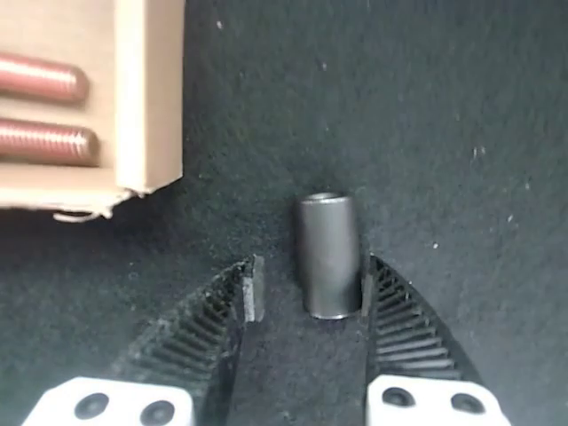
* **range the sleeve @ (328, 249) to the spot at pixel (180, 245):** 2.1 inches
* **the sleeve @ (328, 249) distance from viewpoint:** 5.2 inches
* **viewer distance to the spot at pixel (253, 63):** 5.3 inches
